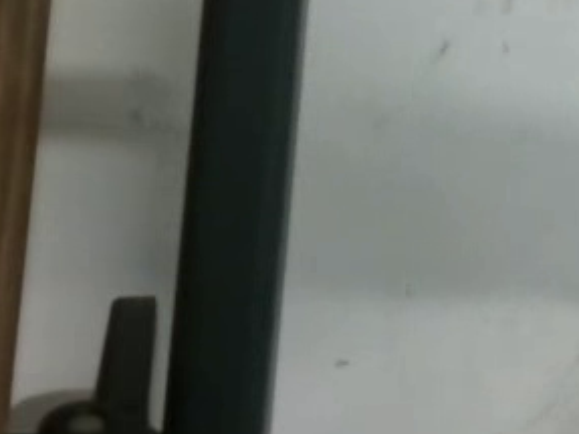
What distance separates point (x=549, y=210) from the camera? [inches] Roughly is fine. 10 inches
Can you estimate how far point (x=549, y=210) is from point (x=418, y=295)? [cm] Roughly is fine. 3 centimetres
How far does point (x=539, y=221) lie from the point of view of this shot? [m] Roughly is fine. 0.25 metres
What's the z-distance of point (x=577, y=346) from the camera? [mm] 244 millimetres
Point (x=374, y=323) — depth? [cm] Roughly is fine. 25 centimetres
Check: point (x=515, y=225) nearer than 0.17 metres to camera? no
